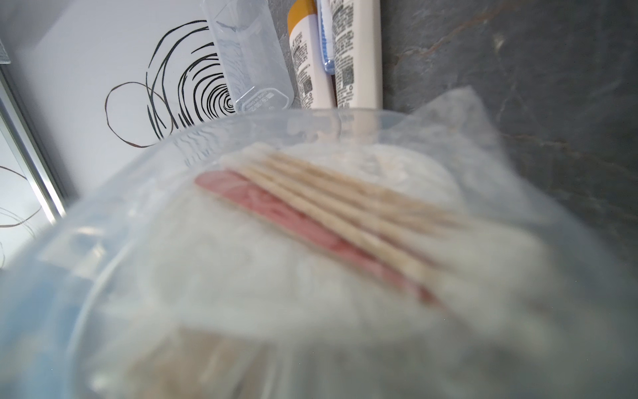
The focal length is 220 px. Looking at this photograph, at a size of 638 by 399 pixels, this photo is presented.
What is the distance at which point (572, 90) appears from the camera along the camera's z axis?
3.14 inches

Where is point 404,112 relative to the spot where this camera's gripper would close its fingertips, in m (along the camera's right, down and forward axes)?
(0.057, -0.101, 0.046)

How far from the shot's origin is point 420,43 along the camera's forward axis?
0.124 m

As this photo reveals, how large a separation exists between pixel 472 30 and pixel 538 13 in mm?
23

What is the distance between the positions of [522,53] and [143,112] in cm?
59.7

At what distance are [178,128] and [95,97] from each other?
14.2 centimetres

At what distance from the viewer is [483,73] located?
0.102 m

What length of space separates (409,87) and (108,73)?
21.98 inches

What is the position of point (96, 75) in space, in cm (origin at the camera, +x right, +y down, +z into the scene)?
(-40.7, -21.6, 41.8)

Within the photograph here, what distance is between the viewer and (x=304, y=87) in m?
0.199

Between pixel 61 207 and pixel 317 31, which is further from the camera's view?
pixel 61 207

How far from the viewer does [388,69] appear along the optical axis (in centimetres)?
14.6

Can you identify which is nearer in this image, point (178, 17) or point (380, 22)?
point (380, 22)

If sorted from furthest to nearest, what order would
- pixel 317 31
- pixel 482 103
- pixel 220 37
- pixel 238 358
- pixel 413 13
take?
1. pixel 220 37
2. pixel 317 31
3. pixel 413 13
4. pixel 482 103
5. pixel 238 358

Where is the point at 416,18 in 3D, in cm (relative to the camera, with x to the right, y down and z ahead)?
(5.8, -9.3, 12.3)

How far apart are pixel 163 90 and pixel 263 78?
0.362m

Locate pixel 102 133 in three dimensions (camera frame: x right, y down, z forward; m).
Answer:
(-0.428, -0.124, 0.454)

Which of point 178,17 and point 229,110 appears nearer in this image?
point 178,17

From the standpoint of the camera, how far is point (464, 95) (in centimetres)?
11.0

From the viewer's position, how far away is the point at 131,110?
46.1cm

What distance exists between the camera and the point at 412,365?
72 millimetres

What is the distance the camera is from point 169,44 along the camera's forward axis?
45.1 centimetres

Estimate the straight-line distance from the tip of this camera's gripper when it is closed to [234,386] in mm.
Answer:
36

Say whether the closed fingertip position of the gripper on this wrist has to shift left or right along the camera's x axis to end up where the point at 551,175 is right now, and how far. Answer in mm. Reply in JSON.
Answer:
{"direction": "right", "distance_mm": 94}

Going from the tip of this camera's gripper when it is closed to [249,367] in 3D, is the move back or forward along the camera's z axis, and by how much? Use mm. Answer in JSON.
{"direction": "back", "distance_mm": 21}

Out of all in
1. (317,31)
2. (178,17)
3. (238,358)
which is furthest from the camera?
(178,17)

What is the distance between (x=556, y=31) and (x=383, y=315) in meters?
0.115
